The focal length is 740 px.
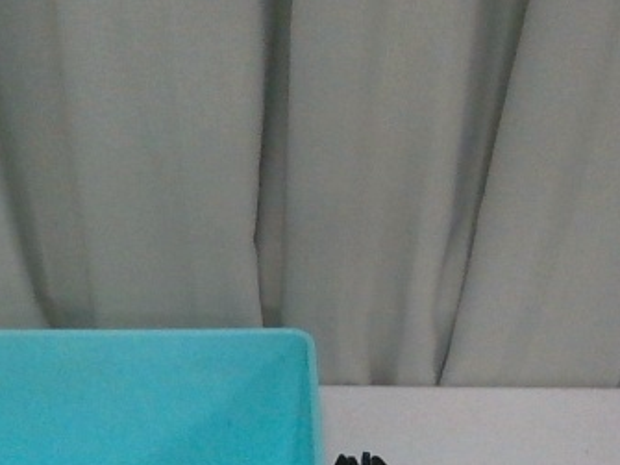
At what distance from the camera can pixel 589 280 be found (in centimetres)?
47.6

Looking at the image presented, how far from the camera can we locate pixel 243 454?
433 millimetres

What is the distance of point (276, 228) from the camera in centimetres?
46.1

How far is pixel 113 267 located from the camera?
1.527 feet

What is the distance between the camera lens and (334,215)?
45.0cm

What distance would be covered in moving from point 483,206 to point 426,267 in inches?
2.16

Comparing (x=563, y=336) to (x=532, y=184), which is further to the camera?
(x=563, y=336)

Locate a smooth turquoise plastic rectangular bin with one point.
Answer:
[115,354]

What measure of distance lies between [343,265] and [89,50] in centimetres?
19.5

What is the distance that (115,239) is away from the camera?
45.4 cm

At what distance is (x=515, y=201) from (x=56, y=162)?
0.27 metres

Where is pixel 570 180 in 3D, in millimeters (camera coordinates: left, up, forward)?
(-150, 29, 437)

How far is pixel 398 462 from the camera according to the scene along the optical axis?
0.46 metres

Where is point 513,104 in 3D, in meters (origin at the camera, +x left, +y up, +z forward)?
(-0.110, 0.068, 0.413)

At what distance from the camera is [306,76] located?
0.41 meters

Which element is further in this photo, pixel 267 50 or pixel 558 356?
pixel 558 356

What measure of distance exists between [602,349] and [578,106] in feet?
0.61
